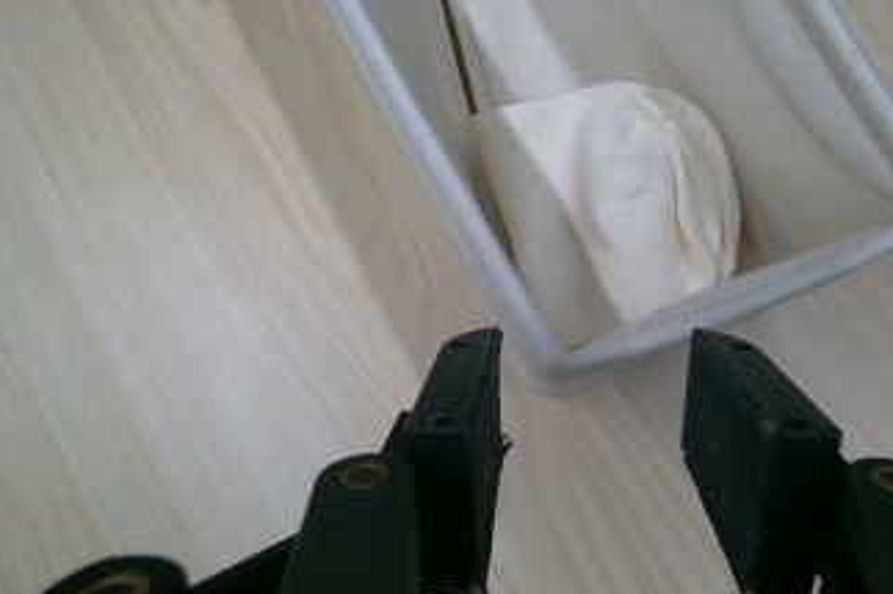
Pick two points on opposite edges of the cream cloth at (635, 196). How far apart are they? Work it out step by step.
Real span ~ 7.7 cm
Opposite edges: (510, 237), (731, 165)
Span in the image = sqrt((731 - 510)**2 + (237 - 165)**2) = 232 px
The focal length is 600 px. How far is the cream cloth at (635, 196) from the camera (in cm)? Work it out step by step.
Distance = focal length * real span / span in the image = 600 * 7.7 / 232 = 19.9 cm
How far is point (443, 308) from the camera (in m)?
0.23
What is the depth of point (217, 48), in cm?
24.7
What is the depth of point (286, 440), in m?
0.23
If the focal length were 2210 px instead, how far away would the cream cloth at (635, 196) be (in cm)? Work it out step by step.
Distance = focal length * real span / span in the image = 2210 * 7.7 / 232 = 73.3 cm
